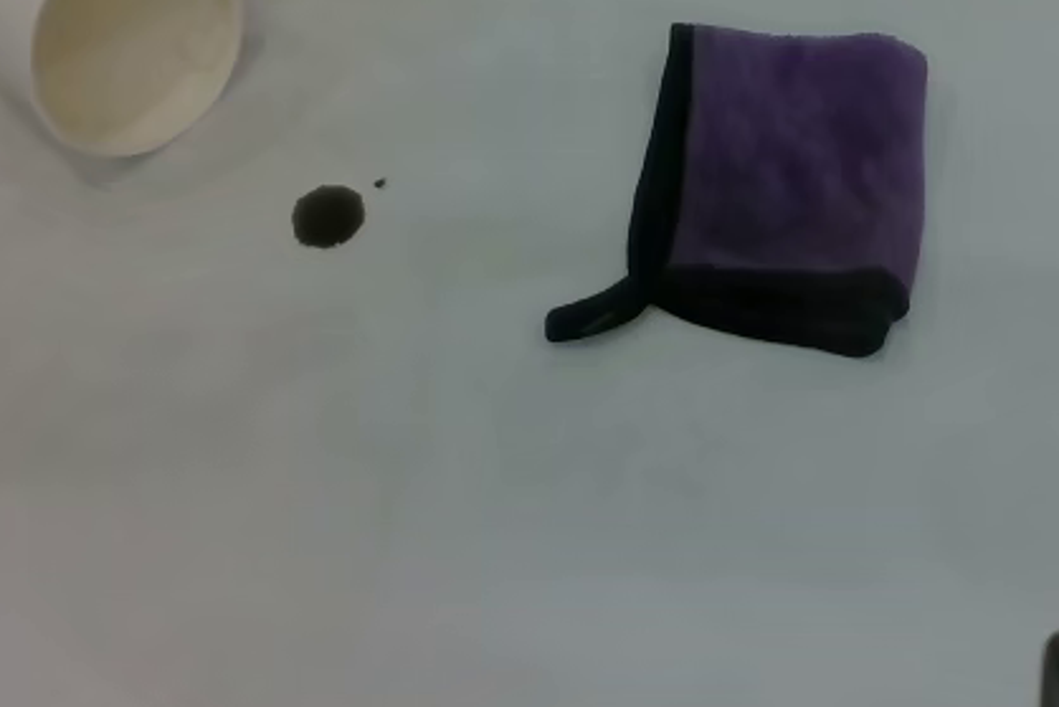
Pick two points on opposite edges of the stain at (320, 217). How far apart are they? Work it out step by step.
Actual size ≈ 2.6 cm
Opposite edges: (292, 217), (363, 217)
Size in the image = 363 - 292 = 71 px
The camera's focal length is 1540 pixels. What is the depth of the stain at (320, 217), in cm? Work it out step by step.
Distance = focal length * actual size / size in the image = 1540 * 2.6 / 71 = 56.4 cm
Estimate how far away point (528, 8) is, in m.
0.620
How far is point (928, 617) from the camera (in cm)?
49.0
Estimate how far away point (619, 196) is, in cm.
57.4
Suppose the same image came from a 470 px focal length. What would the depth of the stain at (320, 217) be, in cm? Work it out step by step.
Distance = focal length * actual size / size in the image = 470 * 2.6 / 71 = 17.2 cm
